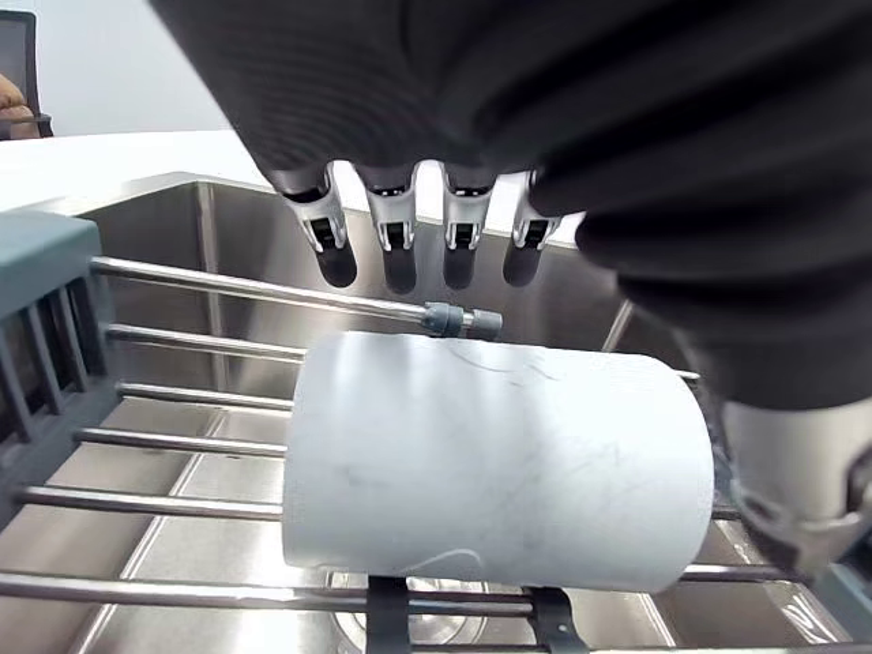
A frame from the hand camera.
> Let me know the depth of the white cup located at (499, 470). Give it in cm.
Around 10.3 cm.
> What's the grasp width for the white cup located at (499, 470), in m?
Best guess: 0.066 m.
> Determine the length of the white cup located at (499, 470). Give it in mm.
About 113 mm.
